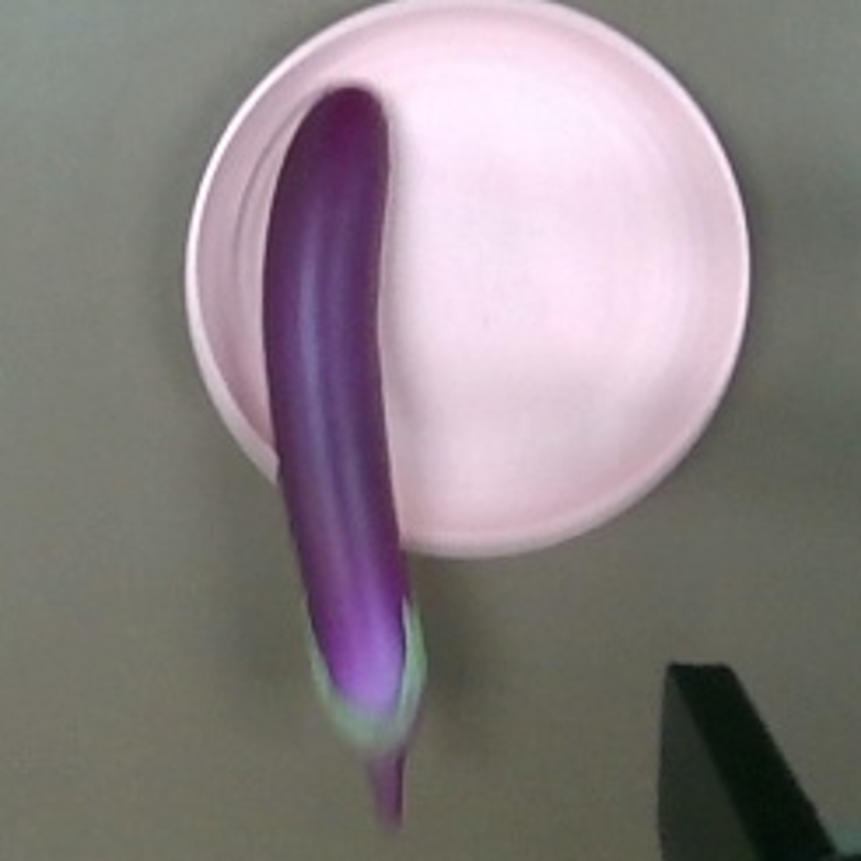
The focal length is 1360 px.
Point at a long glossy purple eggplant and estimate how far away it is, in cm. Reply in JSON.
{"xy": [327, 211], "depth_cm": 45.5}
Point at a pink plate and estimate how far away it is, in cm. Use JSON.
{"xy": [568, 257], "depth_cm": 49.8}
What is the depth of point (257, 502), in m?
0.517
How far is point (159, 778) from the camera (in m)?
0.530
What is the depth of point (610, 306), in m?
0.499
